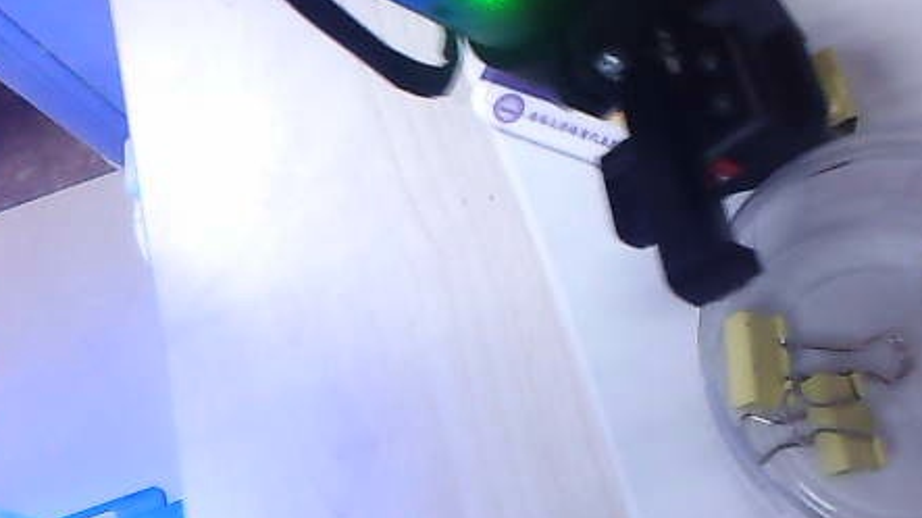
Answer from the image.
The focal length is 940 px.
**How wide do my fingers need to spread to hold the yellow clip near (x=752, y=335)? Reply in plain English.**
Measured across, the yellow clip near (x=752, y=335) comes to 0.018 m.

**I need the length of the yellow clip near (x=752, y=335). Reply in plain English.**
The object referred to as the yellow clip near (x=752, y=335) is roughly 0.026 m long.

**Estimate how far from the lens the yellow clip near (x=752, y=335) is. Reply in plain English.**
The z-distance from the camera to the yellow clip near (x=752, y=335) is 0.262 m.

